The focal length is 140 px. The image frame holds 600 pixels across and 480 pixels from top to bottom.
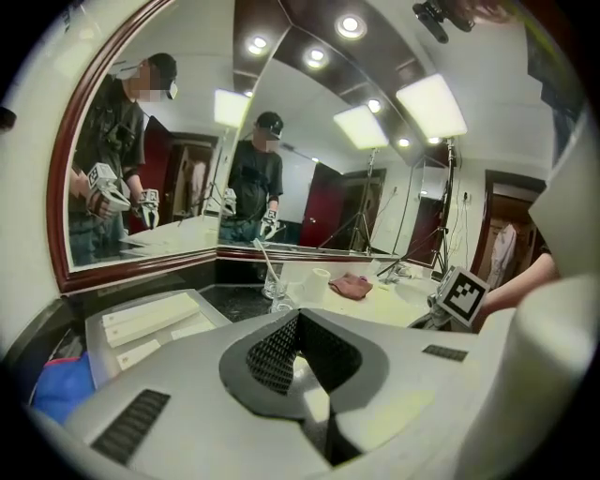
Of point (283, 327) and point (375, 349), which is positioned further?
point (283, 327)

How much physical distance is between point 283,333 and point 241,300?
36.0cm

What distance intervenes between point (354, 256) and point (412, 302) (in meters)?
0.41

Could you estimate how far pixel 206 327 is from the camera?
0.671ft

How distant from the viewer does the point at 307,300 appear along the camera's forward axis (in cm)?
46.6

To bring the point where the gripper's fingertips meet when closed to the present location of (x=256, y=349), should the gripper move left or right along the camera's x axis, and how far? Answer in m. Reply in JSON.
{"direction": "left", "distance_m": 0.029}

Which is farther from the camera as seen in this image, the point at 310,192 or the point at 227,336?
the point at 310,192

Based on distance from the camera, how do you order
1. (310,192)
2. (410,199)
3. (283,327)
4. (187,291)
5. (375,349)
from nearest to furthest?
(375,349) → (283,327) → (187,291) → (410,199) → (310,192)

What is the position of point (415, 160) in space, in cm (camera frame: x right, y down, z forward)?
(135.3, -87.2, 121.3)

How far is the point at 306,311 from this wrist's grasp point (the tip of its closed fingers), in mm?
12

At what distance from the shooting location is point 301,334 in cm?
9.5

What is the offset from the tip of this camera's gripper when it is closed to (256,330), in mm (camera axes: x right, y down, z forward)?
(-32, 3, -36)

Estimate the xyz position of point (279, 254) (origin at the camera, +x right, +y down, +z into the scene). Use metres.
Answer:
(-0.062, 0.063, 0.498)

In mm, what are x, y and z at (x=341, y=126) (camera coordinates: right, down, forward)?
(354, -885, 927)

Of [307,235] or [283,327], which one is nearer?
[283,327]

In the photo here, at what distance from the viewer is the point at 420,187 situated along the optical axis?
1.29 m

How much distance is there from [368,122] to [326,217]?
5.176 feet

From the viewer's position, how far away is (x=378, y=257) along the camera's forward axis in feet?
2.82

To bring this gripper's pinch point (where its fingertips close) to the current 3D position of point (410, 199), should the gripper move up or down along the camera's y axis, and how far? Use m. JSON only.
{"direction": "up", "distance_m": 0.501}

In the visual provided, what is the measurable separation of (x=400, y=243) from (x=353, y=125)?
1.35 m

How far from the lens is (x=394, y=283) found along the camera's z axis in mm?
813

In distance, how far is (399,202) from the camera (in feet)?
4.84

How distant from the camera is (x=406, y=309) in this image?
49.3 cm

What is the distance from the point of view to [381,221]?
167.0 centimetres

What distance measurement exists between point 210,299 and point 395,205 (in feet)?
6.43

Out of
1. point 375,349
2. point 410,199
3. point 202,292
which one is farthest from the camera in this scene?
point 410,199
